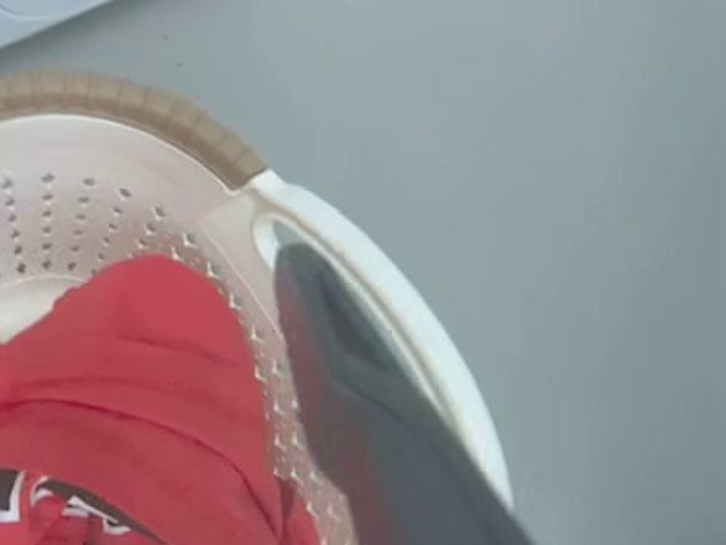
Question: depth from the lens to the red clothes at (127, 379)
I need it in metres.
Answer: 0.211

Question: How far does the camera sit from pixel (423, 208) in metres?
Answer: 0.396

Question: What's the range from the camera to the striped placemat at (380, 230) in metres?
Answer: Not in frame.

